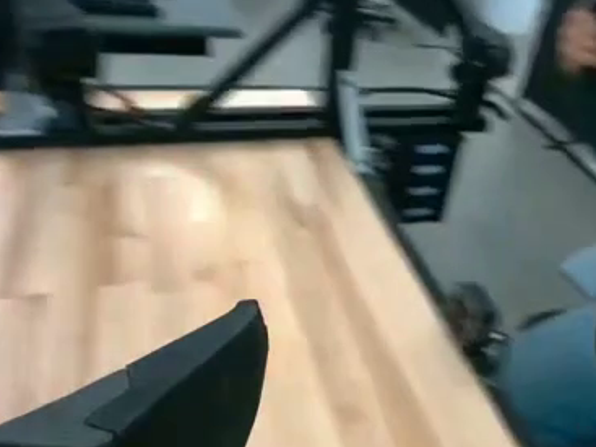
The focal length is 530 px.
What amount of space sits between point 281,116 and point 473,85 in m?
0.314

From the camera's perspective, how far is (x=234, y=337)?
0.292 feet

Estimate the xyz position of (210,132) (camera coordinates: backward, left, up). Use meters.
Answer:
(-0.783, 0.120, 0.129)

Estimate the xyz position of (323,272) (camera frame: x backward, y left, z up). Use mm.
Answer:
(-574, -30, -53)

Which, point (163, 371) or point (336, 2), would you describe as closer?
point (163, 371)

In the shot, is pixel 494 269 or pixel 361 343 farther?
pixel 494 269

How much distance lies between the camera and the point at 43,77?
0.686 m

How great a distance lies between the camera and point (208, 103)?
0.769 meters

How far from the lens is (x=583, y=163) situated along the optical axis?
288.5cm

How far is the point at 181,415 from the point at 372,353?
0.431 m

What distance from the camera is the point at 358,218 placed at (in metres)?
0.657

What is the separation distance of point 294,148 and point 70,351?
424 millimetres

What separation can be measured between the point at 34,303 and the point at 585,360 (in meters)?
0.709

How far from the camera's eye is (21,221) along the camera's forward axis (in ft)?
2.017

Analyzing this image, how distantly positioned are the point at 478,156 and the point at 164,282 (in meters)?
2.613

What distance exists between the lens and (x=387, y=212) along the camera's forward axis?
2.198 feet

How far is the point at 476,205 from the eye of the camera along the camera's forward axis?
2454 millimetres

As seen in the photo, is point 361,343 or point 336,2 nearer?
point 361,343

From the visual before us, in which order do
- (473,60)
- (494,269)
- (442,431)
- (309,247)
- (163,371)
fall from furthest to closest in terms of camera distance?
(494,269), (473,60), (309,247), (442,431), (163,371)

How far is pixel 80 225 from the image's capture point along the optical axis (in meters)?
0.615

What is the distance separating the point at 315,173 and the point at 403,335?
12.05 inches

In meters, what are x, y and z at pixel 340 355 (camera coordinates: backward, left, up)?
(-0.482, -0.040, -0.121)

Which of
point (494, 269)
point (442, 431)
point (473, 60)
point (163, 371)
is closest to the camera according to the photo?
point (163, 371)
